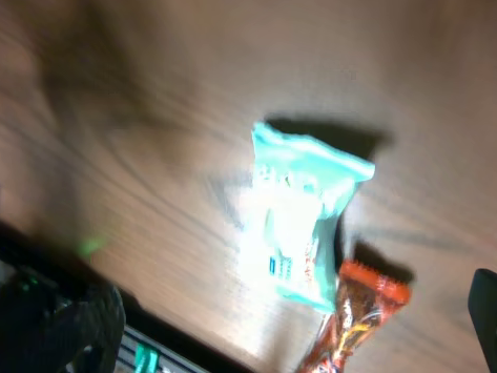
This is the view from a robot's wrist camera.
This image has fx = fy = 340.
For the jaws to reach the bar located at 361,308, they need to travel 50 millimeters to the right, 105 millimeters down and 106 millimeters forward.
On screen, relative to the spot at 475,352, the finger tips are higher.
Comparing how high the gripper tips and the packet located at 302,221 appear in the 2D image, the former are lower.
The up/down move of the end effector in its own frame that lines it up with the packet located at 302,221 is 39 millimeters down.
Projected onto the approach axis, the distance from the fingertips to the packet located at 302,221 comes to 112 millimeters.
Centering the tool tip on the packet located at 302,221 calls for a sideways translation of 8 millimeters to the right.
